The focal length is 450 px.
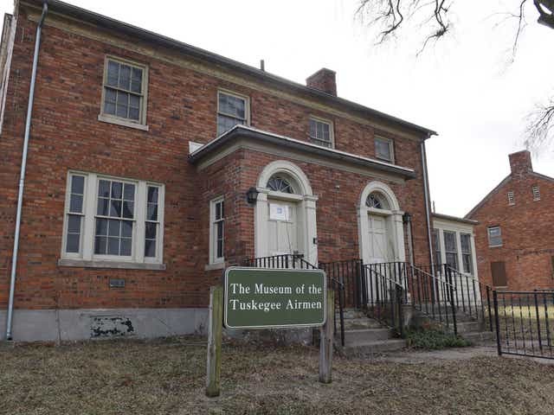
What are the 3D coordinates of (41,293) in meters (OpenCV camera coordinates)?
(-4.42, 1.62, 8.55)

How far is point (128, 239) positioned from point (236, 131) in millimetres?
3309

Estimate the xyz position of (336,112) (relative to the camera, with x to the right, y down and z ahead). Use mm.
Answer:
(1800, -2877, 13797)

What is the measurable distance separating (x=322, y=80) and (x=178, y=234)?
24.2 ft

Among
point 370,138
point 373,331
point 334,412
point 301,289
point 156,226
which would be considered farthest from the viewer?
point 370,138

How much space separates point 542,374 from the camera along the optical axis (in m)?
5.87

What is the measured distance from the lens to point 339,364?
6.41 meters

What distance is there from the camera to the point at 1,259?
830 centimetres

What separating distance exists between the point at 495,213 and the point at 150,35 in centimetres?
2495

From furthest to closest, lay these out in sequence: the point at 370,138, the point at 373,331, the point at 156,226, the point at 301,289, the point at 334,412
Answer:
the point at 370,138 → the point at 156,226 → the point at 373,331 → the point at 301,289 → the point at 334,412

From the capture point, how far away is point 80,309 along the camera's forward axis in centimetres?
887

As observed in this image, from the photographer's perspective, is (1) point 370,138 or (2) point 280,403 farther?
(1) point 370,138

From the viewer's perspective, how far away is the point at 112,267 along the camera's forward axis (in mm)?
9312

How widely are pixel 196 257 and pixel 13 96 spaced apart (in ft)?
16.1

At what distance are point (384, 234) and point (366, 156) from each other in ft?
10.5

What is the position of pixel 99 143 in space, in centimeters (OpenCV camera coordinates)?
(-379, -135, 967)

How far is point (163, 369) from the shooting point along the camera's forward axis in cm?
572

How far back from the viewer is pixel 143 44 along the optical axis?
34.7 feet

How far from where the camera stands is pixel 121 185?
9.88m

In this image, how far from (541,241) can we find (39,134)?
25.6 m

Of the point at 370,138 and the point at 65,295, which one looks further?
the point at 370,138

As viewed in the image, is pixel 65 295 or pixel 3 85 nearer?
pixel 65 295

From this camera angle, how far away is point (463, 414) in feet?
14.1
